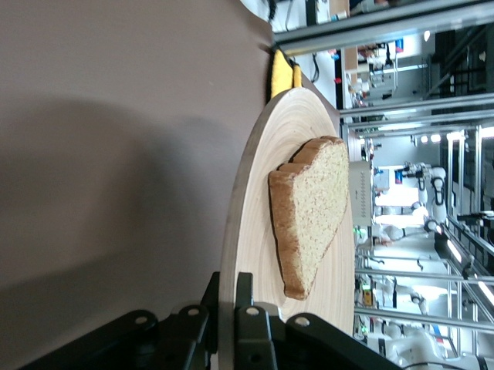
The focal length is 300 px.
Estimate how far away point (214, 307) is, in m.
0.129
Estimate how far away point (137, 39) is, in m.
0.253
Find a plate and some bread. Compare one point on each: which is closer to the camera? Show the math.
Plate: pixel (255, 200), depth ≈ 19.8 cm
Bread: pixel (309, 213), depth ≈ 23.8 cm
Compare the depths: 19.8 < 23.8
Closer to the camera: plate
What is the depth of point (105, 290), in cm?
21.5
